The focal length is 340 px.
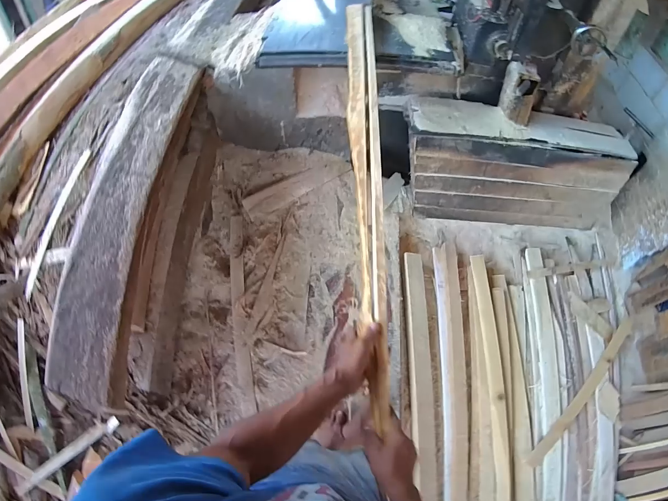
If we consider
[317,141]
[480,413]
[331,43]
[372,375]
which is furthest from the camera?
[317,141]

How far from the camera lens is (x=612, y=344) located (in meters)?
1.31

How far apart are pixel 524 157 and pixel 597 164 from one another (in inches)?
16.18

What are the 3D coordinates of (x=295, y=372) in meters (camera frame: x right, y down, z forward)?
(-0.165, 0.505, 1.341)

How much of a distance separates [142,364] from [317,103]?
4.359 feet

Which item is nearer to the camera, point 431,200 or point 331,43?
point 331,43

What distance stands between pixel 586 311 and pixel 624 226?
65.0 cm

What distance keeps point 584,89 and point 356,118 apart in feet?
3.94

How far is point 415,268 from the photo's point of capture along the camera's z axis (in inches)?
64.60

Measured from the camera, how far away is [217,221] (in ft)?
5.29

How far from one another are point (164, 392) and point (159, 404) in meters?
0.06

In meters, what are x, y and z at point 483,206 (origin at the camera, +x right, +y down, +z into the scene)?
(0.762, -0.222, 1.608)

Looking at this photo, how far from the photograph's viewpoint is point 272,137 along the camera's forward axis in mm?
1658

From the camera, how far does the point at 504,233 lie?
1.75 meters

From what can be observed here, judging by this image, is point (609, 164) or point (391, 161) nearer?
point (609, 164)

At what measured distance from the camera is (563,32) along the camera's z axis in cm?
102.5

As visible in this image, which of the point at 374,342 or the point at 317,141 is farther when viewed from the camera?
the point at 317,141

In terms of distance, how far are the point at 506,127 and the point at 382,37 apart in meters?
0.63

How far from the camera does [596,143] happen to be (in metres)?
1.14

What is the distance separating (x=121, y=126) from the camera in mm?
1055

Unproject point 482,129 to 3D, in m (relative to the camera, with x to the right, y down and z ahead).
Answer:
(0.587, -0.487, 1.204)

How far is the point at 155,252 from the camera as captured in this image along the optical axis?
4.130 feet

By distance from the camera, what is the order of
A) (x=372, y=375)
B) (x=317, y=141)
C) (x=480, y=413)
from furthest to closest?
(x=317, y=141) → (x=480, y=413) → (x=372, y=375)
